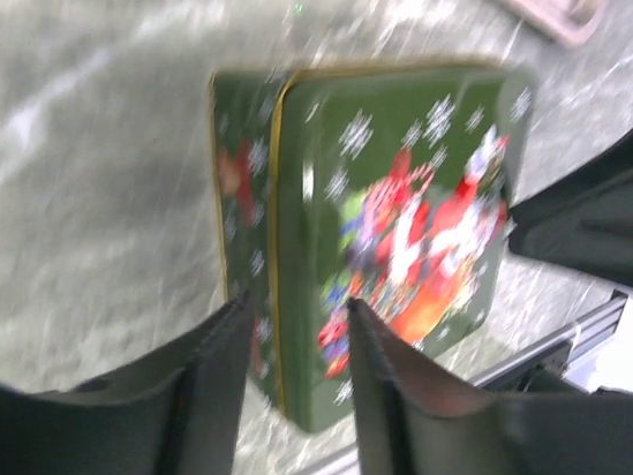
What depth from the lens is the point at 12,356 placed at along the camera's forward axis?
0.190 meters

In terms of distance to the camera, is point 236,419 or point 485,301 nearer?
point 236,419

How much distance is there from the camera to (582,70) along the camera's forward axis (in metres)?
0.391

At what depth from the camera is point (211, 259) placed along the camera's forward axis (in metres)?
0.233

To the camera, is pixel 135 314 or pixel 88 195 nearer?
pixel 88 195

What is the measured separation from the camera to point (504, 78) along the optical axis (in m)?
0.228

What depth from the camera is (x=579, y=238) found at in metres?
0.211

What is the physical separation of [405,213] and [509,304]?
310 mm

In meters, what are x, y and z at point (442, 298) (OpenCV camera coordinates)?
(0.072, 0.035, 0.256)

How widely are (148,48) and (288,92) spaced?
6.8cm

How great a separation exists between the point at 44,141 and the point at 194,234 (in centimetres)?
7.6

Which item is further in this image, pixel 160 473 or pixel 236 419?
pixel 236 419

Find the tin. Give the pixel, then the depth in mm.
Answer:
(412, 203), 209 mm

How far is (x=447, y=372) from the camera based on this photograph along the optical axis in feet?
0.285

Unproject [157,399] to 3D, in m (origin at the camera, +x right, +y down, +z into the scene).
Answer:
(-0.024, 0.024, 0.066)

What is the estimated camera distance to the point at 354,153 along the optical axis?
0.175 metres

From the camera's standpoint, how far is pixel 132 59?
180 mm

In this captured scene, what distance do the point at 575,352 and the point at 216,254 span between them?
2.030ft
